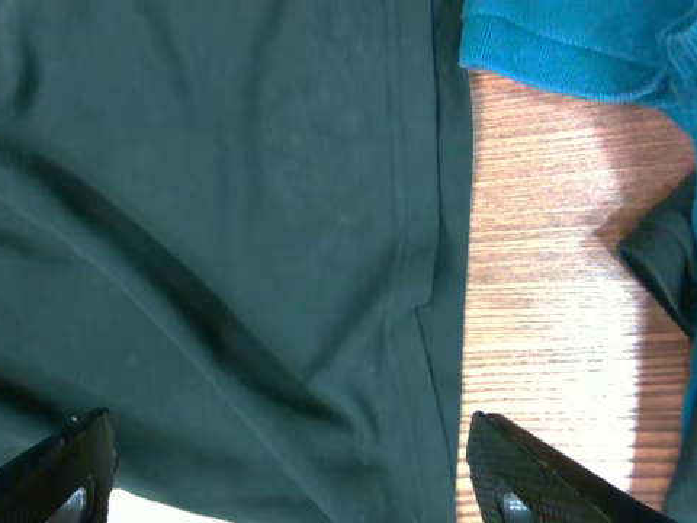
The distance from the fingertips to the black fabric located at [156, 179] is 0.177 m.
To face the blue fabric located at [673, 55] head-on, the hand should translate 0.127 m to the right and 0.068 m up.
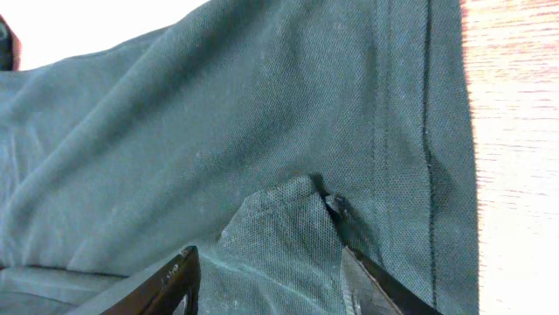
The distance from the fingertips to the cloth located at [286, 99] is 0.076 m.
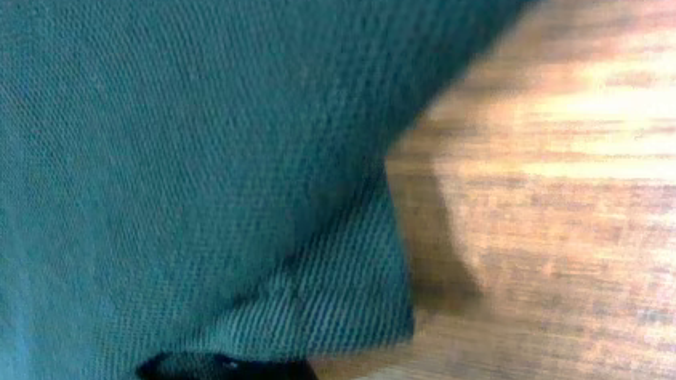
The distance from the fingertips to the cloth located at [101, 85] is 0.059 m.
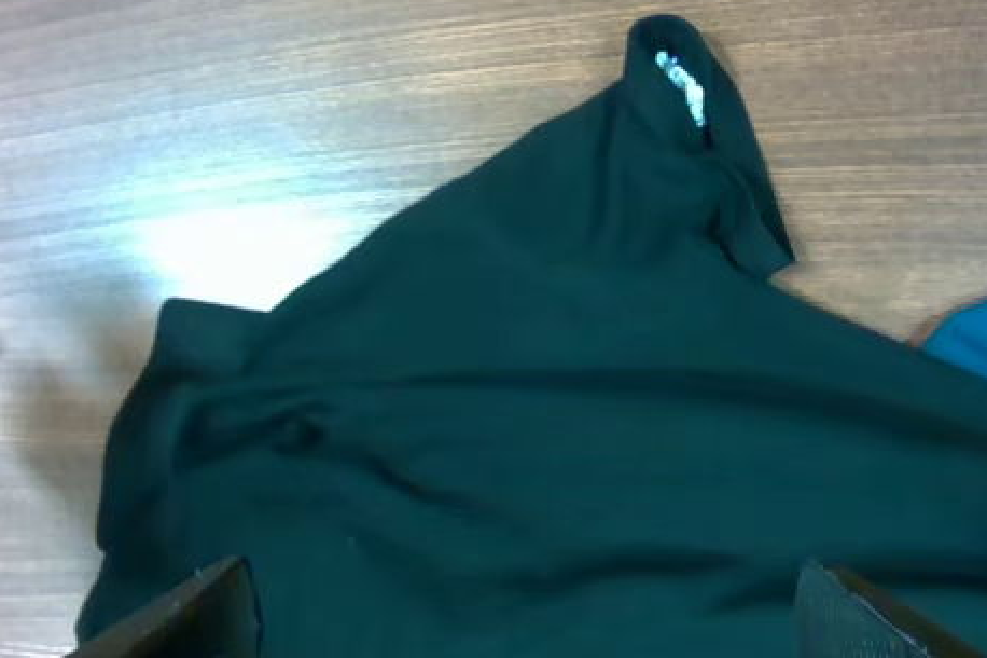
The distance from the fingertips to the cloth located at [531, 447] is 0.277 m.
